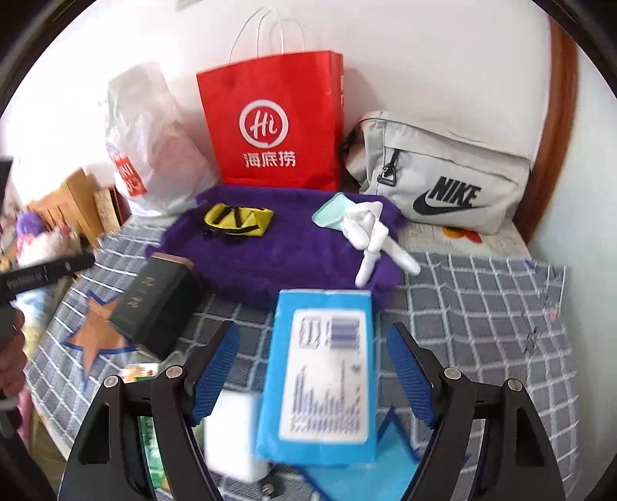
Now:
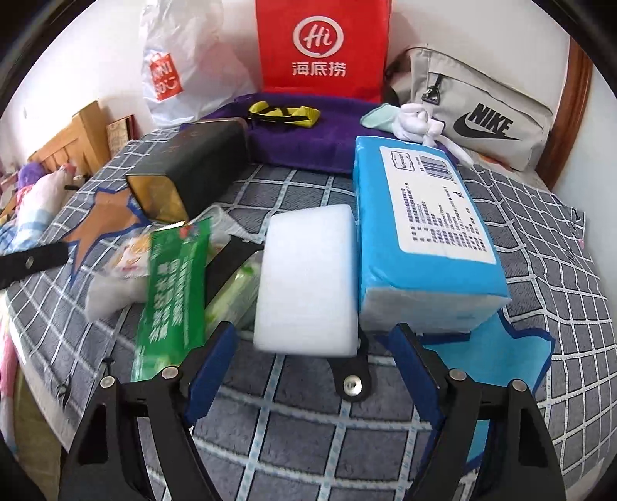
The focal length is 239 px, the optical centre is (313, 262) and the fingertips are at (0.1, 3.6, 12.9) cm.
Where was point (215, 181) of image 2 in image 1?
[177, 321]
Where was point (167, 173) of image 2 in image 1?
[135, 336]
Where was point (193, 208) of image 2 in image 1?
[163, 352]
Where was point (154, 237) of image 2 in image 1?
[138, 379]
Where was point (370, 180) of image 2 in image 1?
[274, 362]
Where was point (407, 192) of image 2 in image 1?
[301, 379]
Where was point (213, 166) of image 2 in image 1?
[171, 311]
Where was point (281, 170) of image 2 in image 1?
[229, 302]
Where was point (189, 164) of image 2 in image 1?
[151, 321]
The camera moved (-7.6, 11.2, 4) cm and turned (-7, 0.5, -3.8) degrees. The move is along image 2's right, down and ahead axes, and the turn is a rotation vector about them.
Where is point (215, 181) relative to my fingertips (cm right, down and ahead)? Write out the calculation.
Same point in image 1: (177, 321)
Lens distortion: too large to triangulate
Depth by eye ≈ 20.7 cm
Right of the camera ≈ -9.4 cm
Down from the camera ≈ -7.8 cm
Offset = (right, down, depth) - fingertips = (-9.4, -7.8, 20.7) - (0.1, 3.6, 12.9) = (-9.5, -11.4, 7.8) cm
If I closed now, would that point be between the fingertips? no
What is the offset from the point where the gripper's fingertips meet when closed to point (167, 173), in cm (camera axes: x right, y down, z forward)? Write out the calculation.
Same point in image 1: (135, 336)
Lens distortion: too large to triangulate
Depth by eye ≈ 15.2 cm
Right of the camera ≈ -11.4 cm
Down from the camera ≈ -7.0 cm
Offset = (right, down, depth) - fingertips = (-11.4, -7.0, 15.2) - (0.1, 3.6, 12.9) = (-11.5, -10.6, 2.3) cm
If I closed now, would that point be between the fingertips? no
